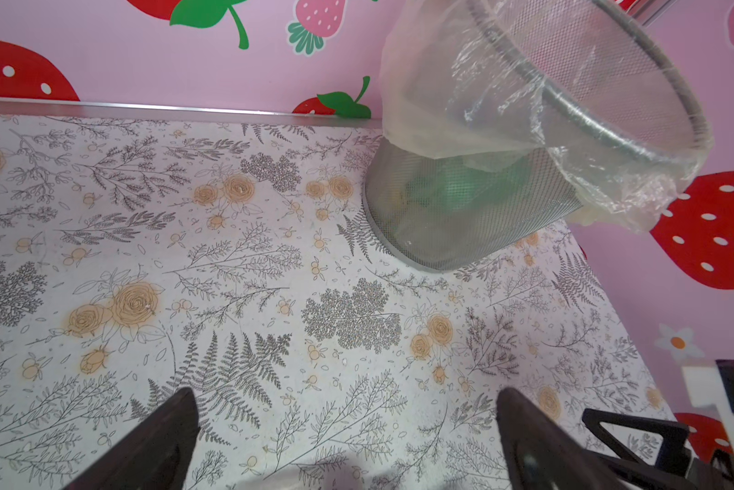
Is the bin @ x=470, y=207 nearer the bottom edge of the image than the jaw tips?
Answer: no
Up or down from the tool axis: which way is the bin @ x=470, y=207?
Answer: down
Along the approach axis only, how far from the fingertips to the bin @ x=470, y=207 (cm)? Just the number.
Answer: 23.7
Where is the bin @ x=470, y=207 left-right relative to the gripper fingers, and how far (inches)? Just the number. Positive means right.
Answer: +5.0
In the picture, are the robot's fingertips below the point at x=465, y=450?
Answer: no
